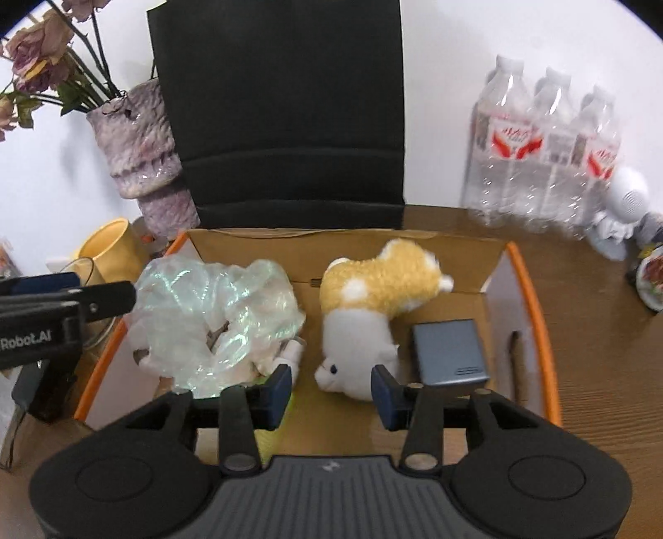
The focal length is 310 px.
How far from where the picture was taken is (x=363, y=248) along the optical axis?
0.893ft

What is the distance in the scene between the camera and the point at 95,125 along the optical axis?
0.255 m

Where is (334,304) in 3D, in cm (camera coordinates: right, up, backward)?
(0.1, -0.5, -23.5)

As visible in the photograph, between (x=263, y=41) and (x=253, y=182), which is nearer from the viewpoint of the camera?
(x=263, y=41)

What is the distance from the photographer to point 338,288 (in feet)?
0.772

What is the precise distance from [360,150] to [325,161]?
37 mm

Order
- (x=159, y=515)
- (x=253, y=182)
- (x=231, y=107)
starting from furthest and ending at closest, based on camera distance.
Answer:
(x=253, y=182), (x=231, y=107), (x=159, y=515)

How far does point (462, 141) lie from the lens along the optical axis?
33.3 centimetres

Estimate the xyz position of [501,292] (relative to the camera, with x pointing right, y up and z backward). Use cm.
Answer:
(14.9, 0.4, -24.6)

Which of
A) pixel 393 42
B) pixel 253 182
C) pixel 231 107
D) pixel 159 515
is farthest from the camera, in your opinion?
pixel 253 182

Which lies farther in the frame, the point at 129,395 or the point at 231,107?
the point at 231,107

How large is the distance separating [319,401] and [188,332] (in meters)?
0.114

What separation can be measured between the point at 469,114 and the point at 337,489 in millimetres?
398

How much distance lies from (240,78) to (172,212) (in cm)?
23.0

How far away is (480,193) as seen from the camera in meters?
0.357

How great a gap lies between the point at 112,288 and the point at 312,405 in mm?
172

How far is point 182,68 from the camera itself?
0.710 ft

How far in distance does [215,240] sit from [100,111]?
0.776ft

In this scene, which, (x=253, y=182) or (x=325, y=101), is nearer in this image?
(x=325, y=101)

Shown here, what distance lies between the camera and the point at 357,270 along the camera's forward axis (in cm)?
24.5

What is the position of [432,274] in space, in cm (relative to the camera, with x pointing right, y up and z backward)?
(7.9, 1.8, -23.5)

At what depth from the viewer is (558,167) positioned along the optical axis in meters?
0.275

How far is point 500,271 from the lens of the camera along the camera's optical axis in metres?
0.250
